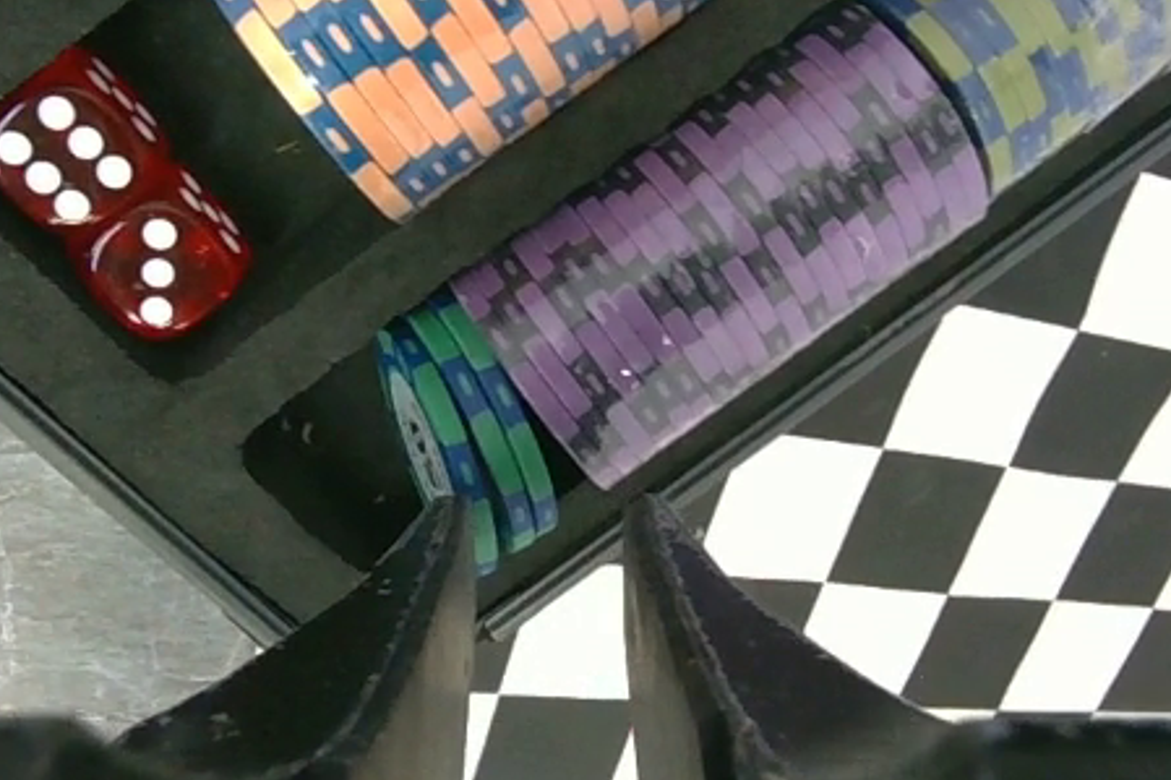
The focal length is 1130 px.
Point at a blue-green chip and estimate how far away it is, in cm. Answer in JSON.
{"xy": [431, 423], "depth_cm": 15.4}
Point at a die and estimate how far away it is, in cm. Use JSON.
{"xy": [71, 142], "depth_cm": 13.6}
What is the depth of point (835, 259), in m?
0.15
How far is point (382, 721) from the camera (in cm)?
7.6
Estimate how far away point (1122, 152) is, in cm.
17.7
